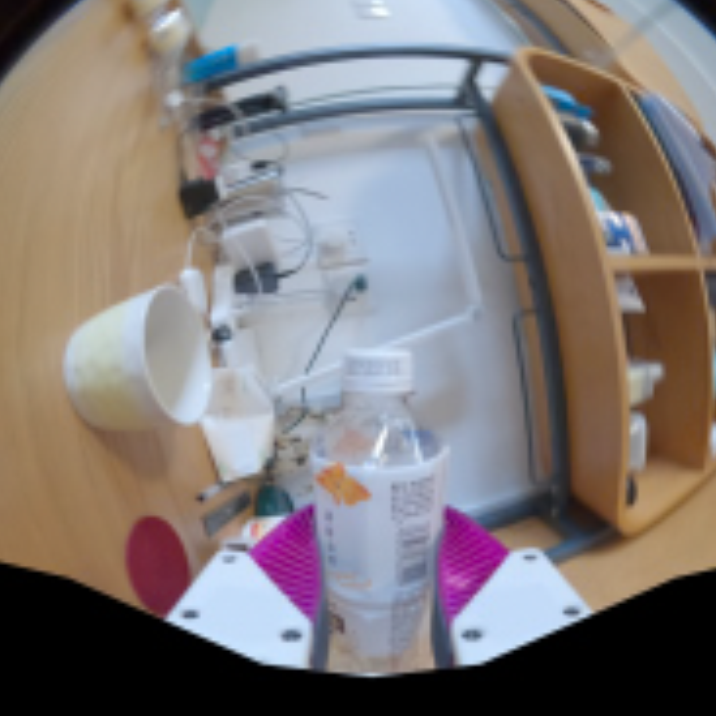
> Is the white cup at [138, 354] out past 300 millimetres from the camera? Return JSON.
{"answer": false}
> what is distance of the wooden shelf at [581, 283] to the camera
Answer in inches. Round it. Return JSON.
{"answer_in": 17}
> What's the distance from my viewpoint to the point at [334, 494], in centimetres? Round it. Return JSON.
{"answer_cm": 10}
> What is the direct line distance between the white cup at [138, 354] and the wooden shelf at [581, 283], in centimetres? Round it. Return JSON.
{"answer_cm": 53}
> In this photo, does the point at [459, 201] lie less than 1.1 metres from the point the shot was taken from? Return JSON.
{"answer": true}
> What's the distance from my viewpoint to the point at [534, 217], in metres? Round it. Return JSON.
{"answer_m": 0.50}
